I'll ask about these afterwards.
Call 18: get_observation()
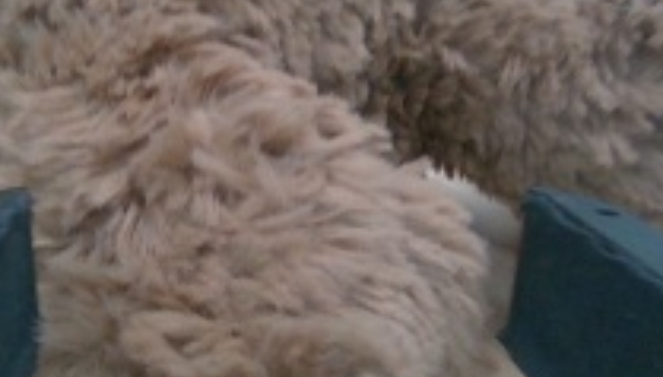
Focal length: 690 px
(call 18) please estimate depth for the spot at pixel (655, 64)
17.0cm
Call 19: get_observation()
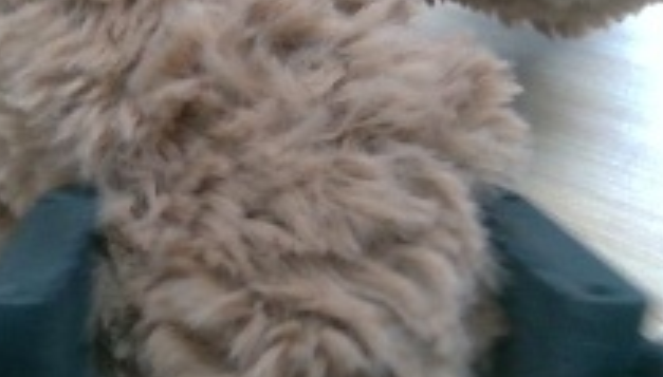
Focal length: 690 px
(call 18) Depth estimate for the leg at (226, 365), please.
7.8cm
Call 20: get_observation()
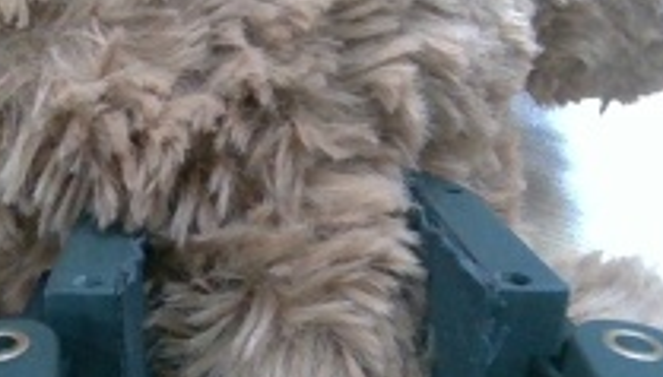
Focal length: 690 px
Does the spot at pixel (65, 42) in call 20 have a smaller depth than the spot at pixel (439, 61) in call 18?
Yes
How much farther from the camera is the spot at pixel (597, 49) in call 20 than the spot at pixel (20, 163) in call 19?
6.8cm
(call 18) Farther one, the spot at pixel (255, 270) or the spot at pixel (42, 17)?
The spot at pixel (42, 17)
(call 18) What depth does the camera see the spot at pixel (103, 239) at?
9.0cm
